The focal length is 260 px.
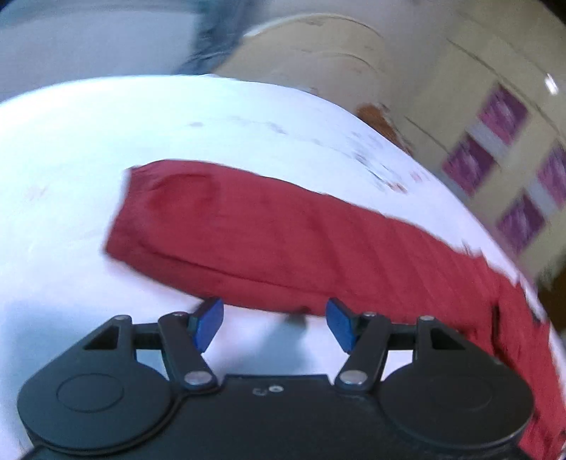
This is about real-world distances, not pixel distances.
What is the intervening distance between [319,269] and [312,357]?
6.9 cm

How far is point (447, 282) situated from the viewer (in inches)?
10.48

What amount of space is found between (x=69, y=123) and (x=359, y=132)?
1.895 ft

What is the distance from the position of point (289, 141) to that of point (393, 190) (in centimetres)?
19.2

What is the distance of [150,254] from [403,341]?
0.156 meters

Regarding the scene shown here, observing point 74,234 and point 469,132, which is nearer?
point 74,234

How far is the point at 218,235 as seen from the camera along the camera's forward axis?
0.592 feet

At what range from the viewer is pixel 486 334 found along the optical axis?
0.233 metres

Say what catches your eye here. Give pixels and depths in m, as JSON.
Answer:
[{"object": "sheet", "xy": [106, 124], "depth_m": 0.262}]

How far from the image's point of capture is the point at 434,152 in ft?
6.689

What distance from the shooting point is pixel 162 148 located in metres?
0.265

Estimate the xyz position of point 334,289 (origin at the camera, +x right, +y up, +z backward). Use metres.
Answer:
(0.045, -0.036, -0.194)

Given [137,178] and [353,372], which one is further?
[137,178]

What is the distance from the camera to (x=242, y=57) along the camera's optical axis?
853mm

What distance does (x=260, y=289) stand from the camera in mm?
178

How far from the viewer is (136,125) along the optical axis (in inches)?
10.99

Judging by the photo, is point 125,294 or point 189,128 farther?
point 189,128

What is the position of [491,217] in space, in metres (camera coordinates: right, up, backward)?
(1.979, 0.215, -1.813)
